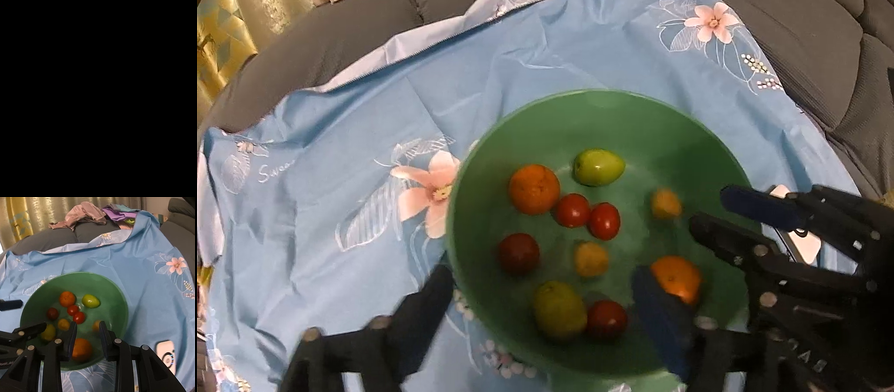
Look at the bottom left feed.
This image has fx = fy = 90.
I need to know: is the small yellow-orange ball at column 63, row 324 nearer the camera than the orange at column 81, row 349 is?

No

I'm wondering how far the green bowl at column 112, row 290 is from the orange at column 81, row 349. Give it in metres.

Somewhere around 0.123 m.

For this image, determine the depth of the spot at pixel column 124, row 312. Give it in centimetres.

Close to 13.7 cm.

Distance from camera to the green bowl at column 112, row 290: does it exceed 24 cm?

No

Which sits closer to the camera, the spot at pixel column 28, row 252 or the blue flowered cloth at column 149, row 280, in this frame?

The blue flowered cloth at column 149, row 280 is nearer the lens.

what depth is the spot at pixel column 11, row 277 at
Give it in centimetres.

Maybe 37.4 cm.

